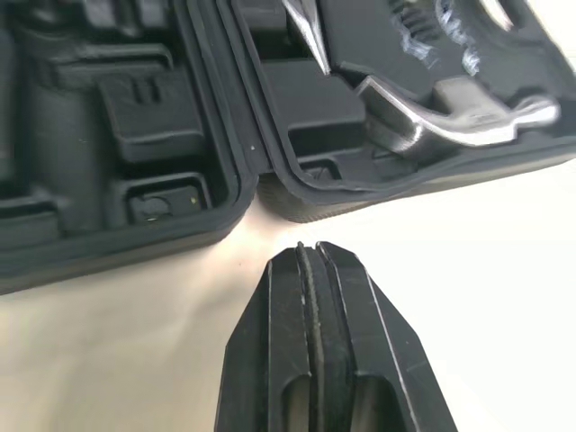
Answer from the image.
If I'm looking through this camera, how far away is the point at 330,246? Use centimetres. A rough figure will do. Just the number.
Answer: 9
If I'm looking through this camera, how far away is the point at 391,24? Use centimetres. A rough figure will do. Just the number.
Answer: 17
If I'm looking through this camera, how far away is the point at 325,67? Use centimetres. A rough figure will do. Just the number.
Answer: 15
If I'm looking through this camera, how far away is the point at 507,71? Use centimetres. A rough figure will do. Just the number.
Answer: 18
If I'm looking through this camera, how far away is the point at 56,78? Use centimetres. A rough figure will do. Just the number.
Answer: 12
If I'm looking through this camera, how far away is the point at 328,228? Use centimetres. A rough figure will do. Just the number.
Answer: 15
